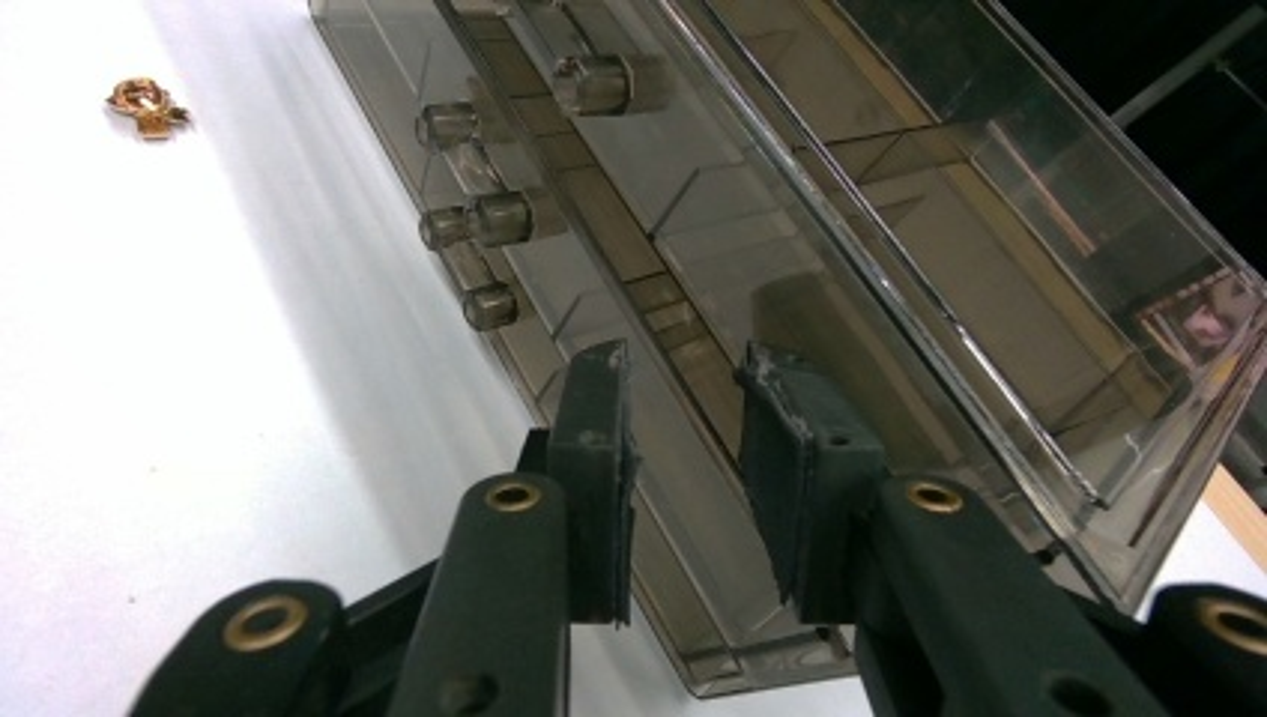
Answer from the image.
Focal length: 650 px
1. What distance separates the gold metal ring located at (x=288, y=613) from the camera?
approx. 0.067 metres
